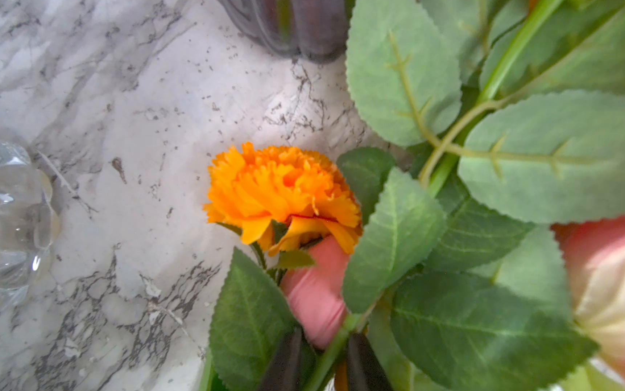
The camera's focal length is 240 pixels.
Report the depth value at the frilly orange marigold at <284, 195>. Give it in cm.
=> 9.2 cm
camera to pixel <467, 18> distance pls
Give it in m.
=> 0.086 m
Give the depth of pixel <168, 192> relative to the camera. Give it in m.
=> 0.134 m
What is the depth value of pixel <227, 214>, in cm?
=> 9.6 cm
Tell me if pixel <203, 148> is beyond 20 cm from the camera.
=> no
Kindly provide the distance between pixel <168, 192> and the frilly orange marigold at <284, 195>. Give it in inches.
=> 3.1 in
